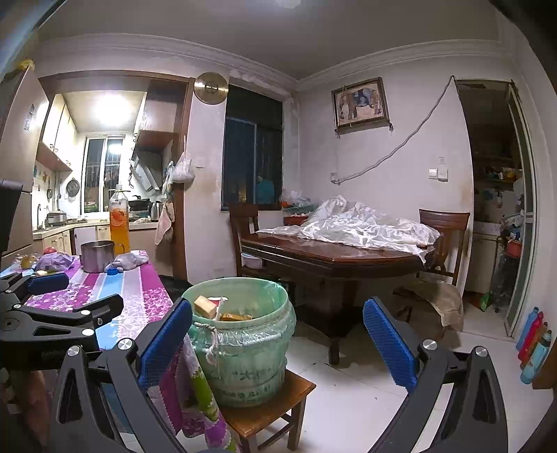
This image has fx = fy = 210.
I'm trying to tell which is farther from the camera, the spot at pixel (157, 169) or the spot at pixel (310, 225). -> I think the spot at pixel (157, 169).
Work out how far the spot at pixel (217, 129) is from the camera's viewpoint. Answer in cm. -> The depth is 174cm.
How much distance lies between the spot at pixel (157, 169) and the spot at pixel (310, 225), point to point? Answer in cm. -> About 206cm, straight-line.
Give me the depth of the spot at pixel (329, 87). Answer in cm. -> Roughly 198cm from the viewpoint.
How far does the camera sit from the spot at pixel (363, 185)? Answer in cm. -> Somewhere near 188cm.
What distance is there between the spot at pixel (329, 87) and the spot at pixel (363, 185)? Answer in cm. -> About 125cm, straight-line.
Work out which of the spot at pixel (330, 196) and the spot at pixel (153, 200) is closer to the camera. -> The spot at pixel (330, 196).
